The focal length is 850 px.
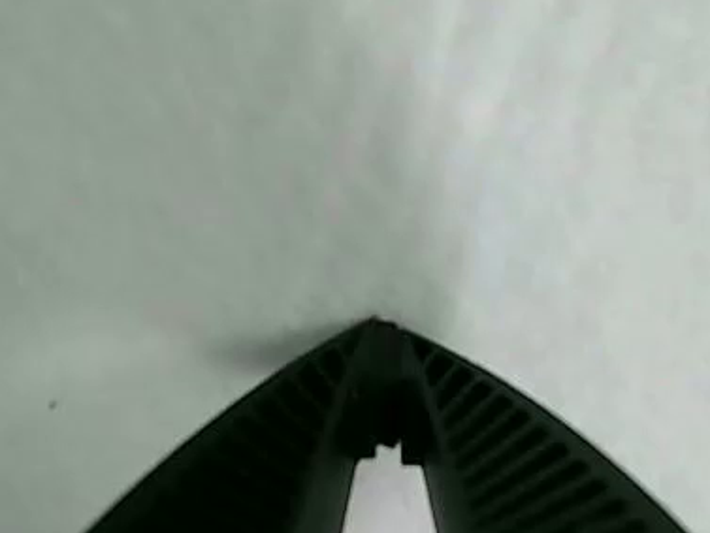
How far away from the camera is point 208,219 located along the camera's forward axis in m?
0.12

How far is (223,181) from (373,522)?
5.6 centimetres

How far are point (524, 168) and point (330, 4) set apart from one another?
0.03 metres

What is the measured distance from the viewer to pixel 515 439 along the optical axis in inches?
3.94

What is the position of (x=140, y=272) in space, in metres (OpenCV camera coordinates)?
(-0.029, 0.001, 0.122)

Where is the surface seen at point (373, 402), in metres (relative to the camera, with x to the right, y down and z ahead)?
(0.003, 0.018, 0.114)

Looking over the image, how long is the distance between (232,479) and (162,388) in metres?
0.04

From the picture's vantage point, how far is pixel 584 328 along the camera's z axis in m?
0.12

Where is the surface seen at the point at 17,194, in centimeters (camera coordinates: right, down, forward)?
(-4.5, -1.0, 12.0)

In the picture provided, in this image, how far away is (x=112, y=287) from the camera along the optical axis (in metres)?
0.12

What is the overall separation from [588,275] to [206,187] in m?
0.05

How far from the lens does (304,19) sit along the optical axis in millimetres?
108

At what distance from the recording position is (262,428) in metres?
0.10

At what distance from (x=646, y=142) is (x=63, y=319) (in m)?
0.08

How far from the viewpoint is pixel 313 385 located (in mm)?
114

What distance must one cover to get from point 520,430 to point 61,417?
0.07m

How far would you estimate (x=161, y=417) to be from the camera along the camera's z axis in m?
0.13

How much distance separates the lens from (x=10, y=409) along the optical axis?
13.1 centimetres
